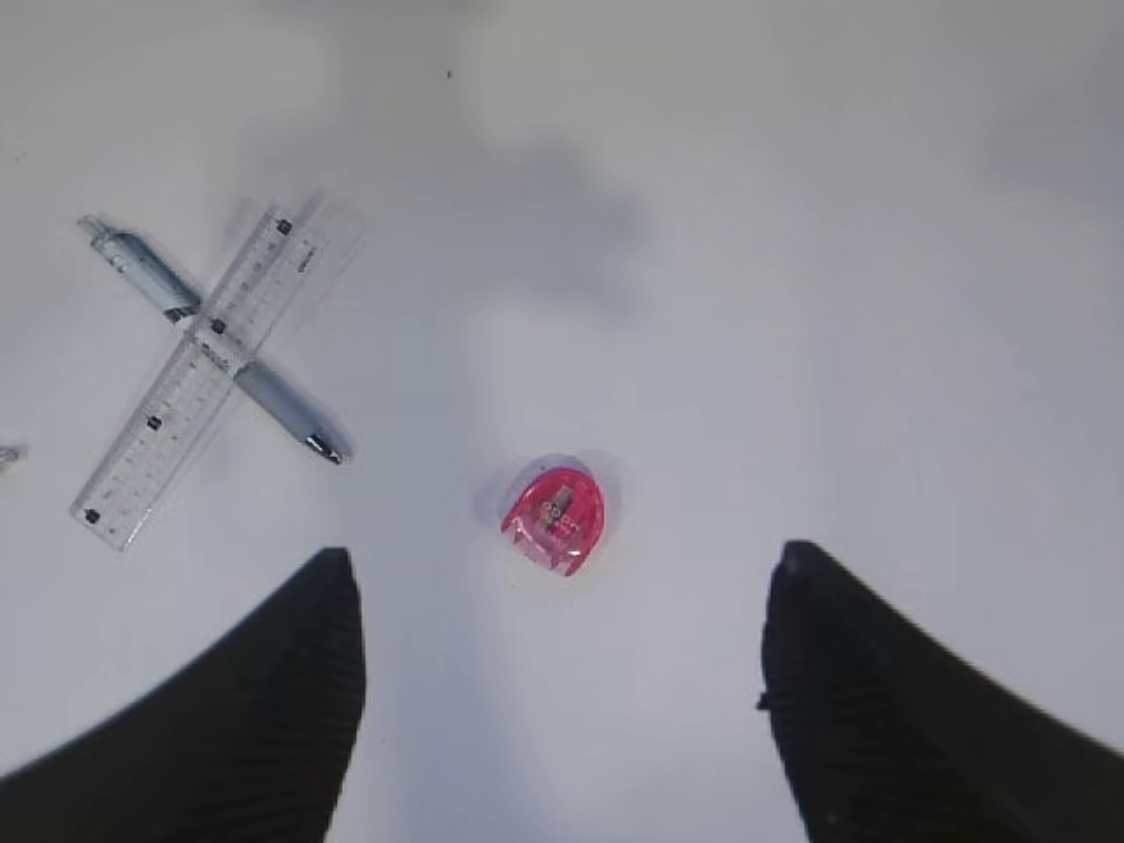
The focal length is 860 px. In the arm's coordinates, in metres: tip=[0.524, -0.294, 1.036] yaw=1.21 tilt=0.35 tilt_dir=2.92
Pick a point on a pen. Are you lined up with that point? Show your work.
Pen: at (127, 253)
Going straight down, the gripper lands at: (575, 401)
Gap right in the picture: about -0.188 m
Gap up in the picture: about 0.063 m
Picture right, in the arm's axes = (cos(yaw), sin(yaw)) = (cos(1.21), sin(1.21)) = (0.353, 0.936)
Picture up, in the arm's axes = (-sin(yaw), cos(yaw)) = (-0.936, 0.353)
Move = gap right * picture right + gap up * picture up = -0.188 * (0.353, 0.936) + 0.063 * (-0.936, 0.353) = (-0.125, -0.154) m
Target = tip + move = (0.524, -0.294) + (-0.125, -0.154) = (0.399, -0.448) m
Distance to move = sqrt((-0.125)^2 + (-0.154)^2) = 0.198 m
Lined up (within 0.02 m)? 0.198 >= 0.02, so no
